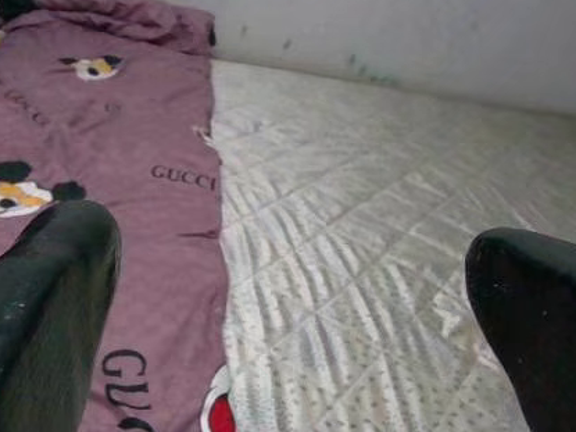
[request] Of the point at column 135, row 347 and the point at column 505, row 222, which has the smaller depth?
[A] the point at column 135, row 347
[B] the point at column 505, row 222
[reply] A
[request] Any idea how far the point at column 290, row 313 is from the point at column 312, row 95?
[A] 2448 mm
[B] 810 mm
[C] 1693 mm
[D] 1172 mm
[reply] B
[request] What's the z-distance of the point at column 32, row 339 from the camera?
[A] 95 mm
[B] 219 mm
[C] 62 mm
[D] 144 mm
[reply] C
